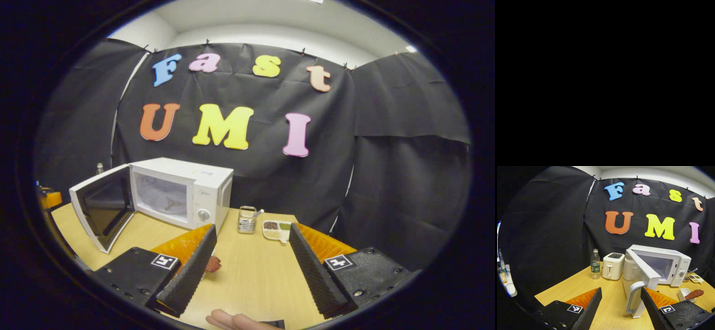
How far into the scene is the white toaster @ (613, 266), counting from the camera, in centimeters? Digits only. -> 50.7
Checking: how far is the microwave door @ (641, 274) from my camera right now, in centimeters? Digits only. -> 18.3
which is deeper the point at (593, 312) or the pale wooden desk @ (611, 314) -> pale wooden desk @ (611, 314)
